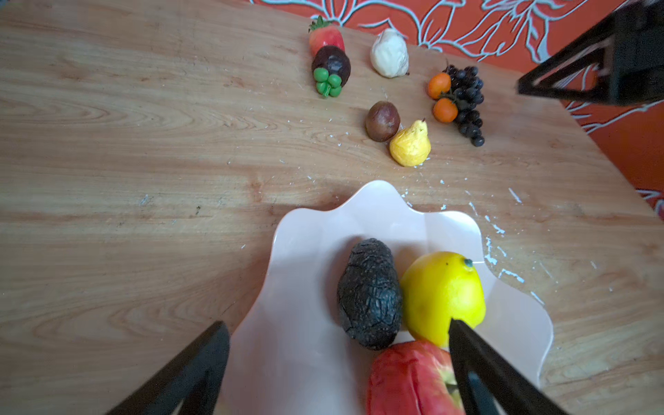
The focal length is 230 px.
In the camera's view, which way, right or left, should the yellow pear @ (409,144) be pushed to move it away from the gripper? -> right
Which would a tape measure from the camera show a smaller reading for, the lemon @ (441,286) or the yellow pear? -> the lemon
Should someone who says the lemon appears right of the gripper in the wrist camera view be corrected? -> no
Is the lemon neither left of the centre nor in the exact middle of the photo? -> yes
If the gripper always grabs whichever remaining object is closest to the camera, would it grab the yellow pear later than the avocado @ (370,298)? -> yes
